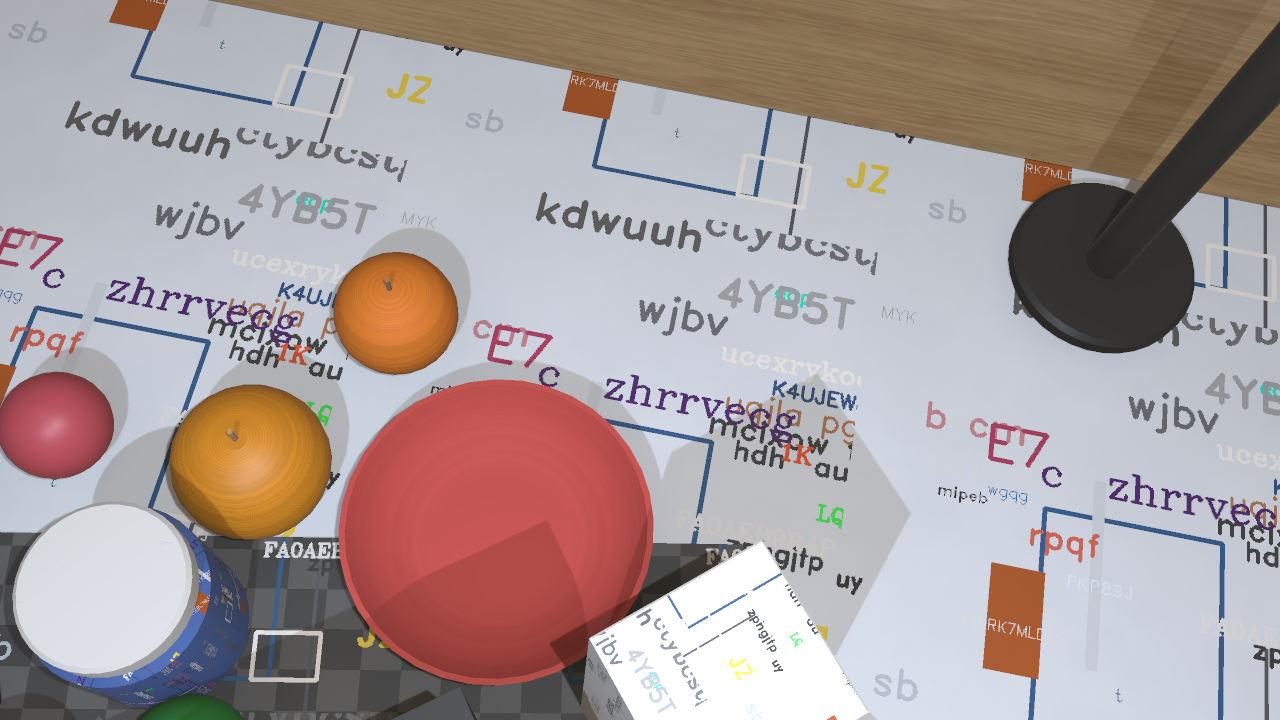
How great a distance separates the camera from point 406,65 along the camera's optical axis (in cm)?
75.7

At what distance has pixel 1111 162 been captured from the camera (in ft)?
5.091

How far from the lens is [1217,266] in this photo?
737mm

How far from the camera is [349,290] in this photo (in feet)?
2.103

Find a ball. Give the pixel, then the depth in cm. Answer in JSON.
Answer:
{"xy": [55, 425], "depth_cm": 60.8}

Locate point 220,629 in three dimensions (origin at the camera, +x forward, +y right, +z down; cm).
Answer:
(57.4, -19.0, 12.2)

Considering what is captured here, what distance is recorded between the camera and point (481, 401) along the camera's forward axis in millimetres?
653

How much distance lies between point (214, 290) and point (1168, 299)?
53.0 cm

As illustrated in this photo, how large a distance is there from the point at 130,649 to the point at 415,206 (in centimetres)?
29.9

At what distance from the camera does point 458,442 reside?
0.657 meters

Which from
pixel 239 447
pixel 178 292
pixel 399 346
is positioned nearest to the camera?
pixel 239 447

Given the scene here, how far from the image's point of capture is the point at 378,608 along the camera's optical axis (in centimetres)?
61.0

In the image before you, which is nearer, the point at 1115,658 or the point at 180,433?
the point at 180,433

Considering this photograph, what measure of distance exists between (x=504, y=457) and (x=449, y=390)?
47mm

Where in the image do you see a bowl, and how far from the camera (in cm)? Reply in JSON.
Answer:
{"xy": [495, 531], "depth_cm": 64.7}

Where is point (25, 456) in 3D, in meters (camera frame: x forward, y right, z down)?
(0.611, -0.296, 0.047)

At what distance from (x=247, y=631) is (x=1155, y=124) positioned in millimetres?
1339

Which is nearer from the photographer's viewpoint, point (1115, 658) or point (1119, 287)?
point (1115, 658)

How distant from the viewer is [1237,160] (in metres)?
1.563
